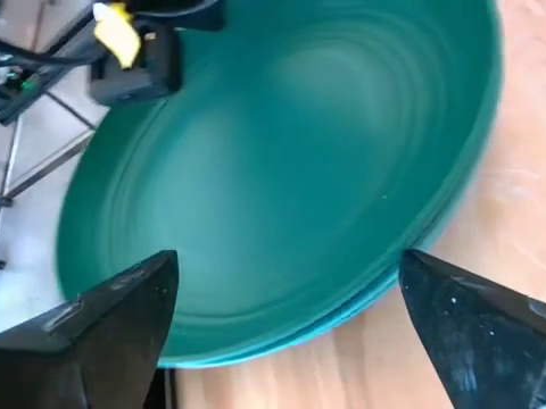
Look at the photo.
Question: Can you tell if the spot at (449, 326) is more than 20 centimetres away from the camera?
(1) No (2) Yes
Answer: 1

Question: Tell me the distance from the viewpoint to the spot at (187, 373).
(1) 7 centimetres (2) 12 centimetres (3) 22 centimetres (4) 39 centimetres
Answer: 3

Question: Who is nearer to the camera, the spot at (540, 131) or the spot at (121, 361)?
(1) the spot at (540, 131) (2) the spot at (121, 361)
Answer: 2

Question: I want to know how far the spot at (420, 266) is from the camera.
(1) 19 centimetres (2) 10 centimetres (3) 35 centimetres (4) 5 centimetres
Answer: 2

